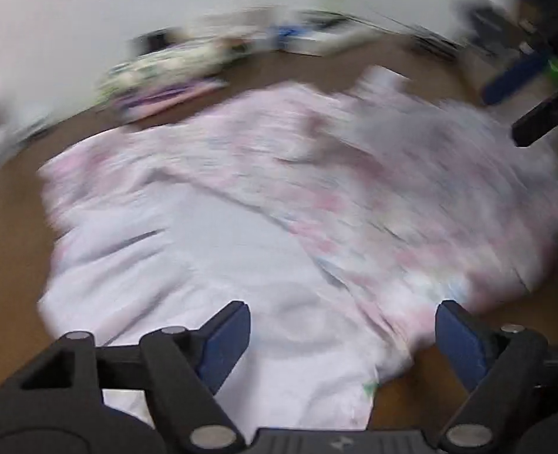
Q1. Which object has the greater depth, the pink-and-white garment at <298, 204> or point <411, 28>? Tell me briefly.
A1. The more distant is point <411, 28>.

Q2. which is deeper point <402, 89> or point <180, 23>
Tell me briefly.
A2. It would be point <180, 23>.

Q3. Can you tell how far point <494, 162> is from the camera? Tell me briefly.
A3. The camera is 317 mm from point <494, 162>.

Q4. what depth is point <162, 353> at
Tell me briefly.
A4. Its depth is about 95 mm.

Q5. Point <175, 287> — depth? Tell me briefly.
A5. Looks like 279 mm.

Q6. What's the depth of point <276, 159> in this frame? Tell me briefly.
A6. The camera is 385 mm from point <276, 159>.

